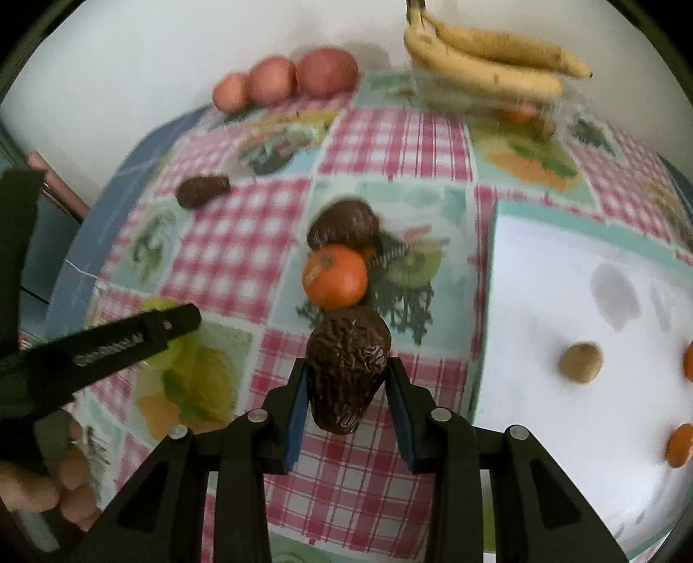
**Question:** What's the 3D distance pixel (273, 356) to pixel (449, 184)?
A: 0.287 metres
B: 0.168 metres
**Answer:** B

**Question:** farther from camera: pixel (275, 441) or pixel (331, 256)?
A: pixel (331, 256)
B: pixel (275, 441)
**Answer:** A

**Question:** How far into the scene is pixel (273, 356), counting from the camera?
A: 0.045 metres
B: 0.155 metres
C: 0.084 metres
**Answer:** B

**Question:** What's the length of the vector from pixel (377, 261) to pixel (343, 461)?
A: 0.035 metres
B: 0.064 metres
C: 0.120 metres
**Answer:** C

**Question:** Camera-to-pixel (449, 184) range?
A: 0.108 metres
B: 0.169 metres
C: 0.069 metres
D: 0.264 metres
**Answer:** B

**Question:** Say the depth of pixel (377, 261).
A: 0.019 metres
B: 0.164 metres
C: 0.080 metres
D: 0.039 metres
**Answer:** B

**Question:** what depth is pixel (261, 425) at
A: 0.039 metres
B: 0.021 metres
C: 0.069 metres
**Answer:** C

